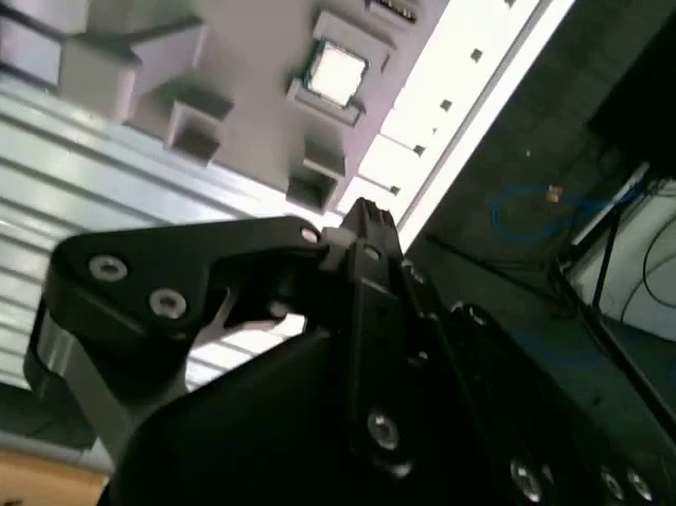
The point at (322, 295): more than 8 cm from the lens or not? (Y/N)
Y
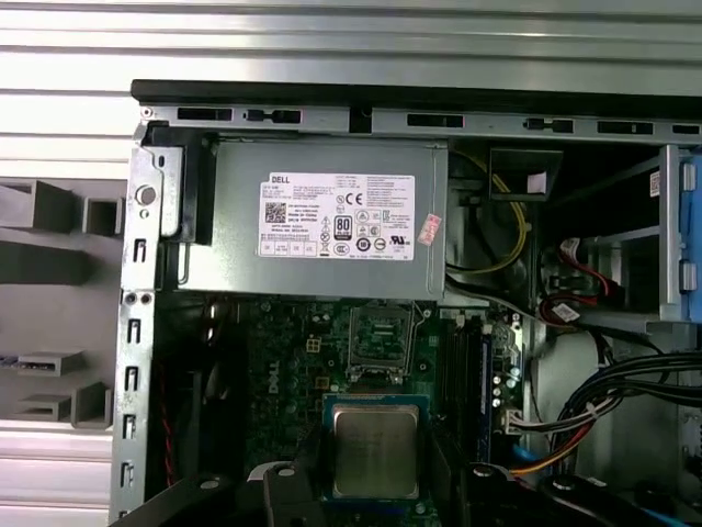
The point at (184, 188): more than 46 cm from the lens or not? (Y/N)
N
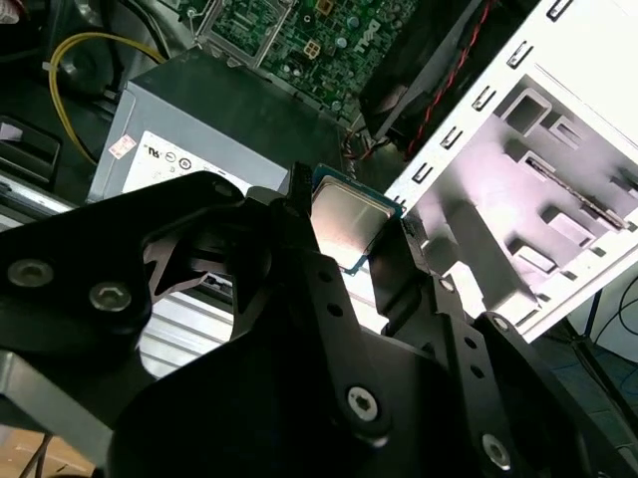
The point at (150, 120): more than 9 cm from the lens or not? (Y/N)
Y
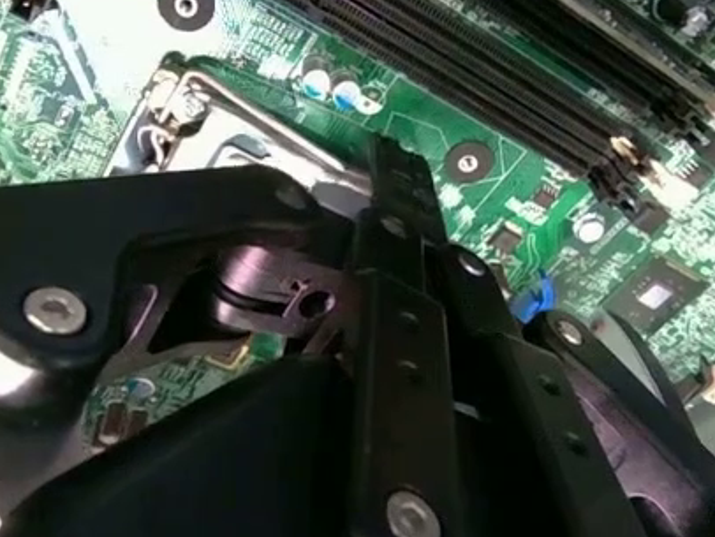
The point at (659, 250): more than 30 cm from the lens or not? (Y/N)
N
